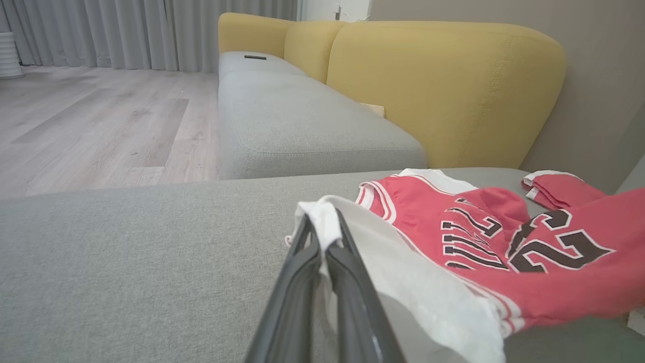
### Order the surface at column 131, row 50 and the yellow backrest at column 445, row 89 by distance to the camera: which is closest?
yellow backrest at column 445, row 89

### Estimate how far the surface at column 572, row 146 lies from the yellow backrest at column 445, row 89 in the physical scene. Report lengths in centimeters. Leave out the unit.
40.4

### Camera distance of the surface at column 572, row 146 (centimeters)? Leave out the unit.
71.0

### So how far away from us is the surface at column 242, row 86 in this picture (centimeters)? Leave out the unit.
103.6

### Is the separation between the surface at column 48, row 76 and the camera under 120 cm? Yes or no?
no

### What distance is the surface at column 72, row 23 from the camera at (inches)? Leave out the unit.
101.3

